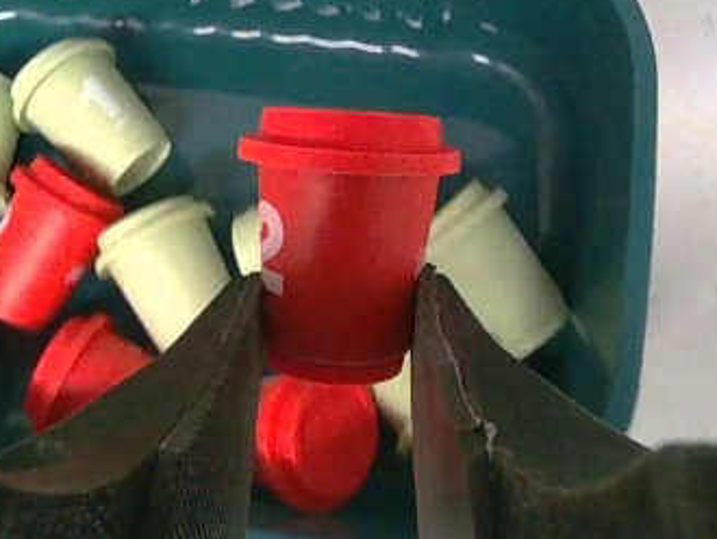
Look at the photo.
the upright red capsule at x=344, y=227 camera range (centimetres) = 13.1
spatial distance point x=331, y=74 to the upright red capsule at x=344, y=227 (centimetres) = 15.2
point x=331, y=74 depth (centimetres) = 27.2
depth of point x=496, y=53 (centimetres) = 26.2
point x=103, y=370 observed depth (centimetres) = 23.1
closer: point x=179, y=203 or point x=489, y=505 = point x=489, y=505
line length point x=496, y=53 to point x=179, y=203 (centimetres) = 10.8
